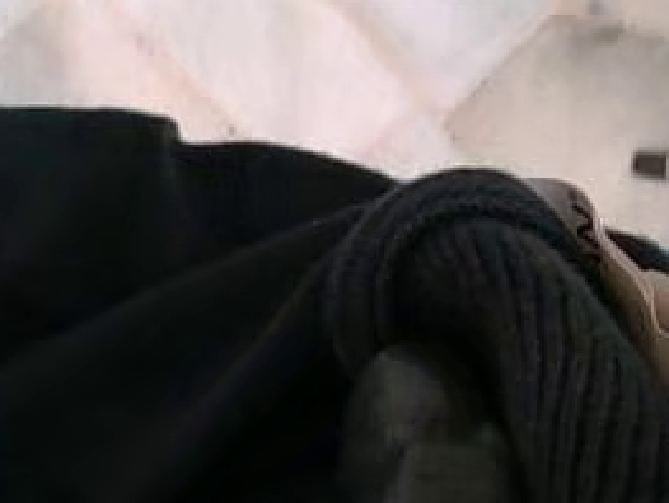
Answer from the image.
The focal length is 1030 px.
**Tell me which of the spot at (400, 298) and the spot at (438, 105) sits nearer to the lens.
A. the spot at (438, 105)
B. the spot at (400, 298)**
B.

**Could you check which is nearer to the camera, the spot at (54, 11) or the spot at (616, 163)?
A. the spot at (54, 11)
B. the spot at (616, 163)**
A.

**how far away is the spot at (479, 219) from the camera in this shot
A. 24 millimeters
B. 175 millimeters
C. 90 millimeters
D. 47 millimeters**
C.

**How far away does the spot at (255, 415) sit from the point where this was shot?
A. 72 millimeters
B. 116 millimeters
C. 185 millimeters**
B.

